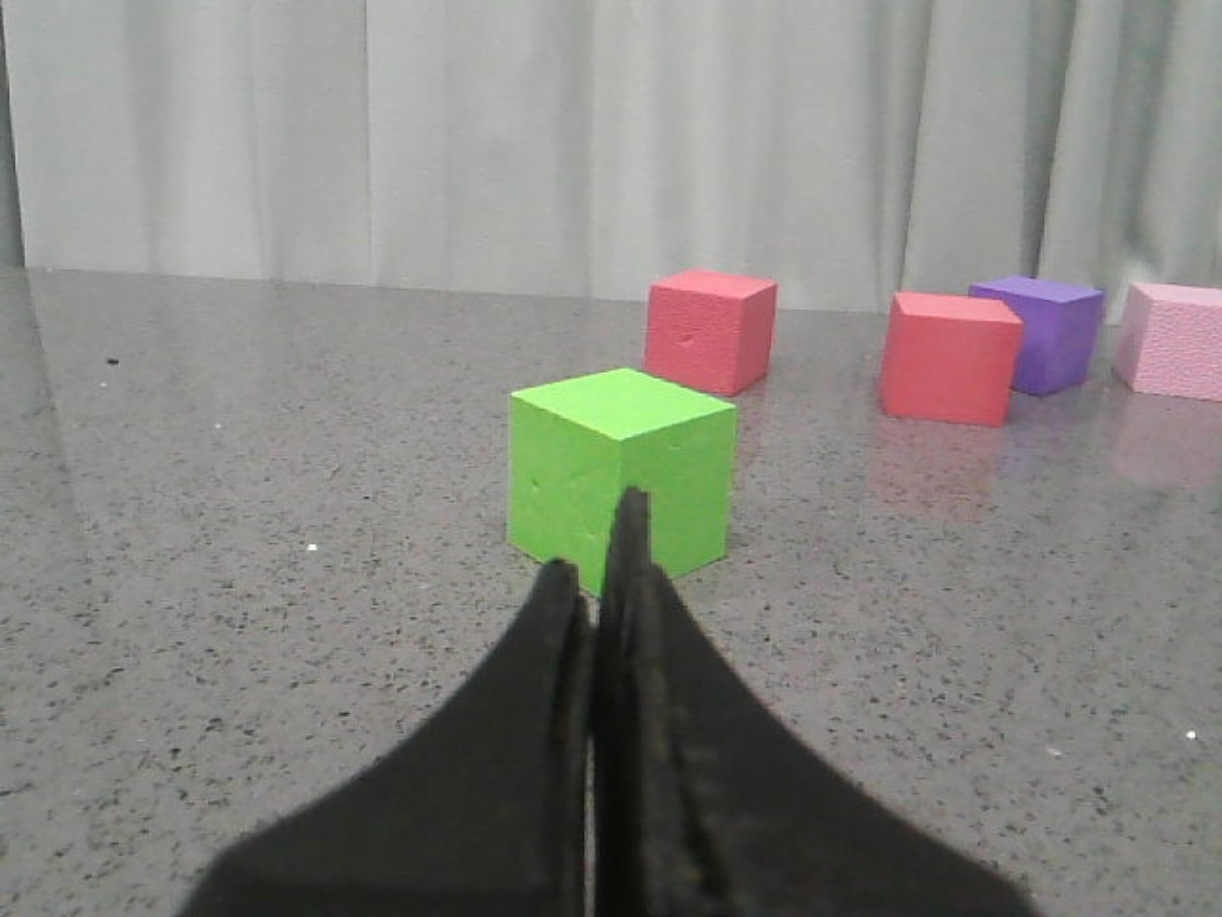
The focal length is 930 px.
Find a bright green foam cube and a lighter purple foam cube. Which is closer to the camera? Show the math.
Bright green foam cube: at (596, 434), depth ≈ 31.2 cm
Lighter purple foam cube: at (1062, 314), depth ≈ 56.4 cm
Compare the depths: 31.2 < 56.4
Closer to the camera: bright green foam cube
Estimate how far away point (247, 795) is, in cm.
23.2
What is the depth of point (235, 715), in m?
0.260
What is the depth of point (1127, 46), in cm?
73.4
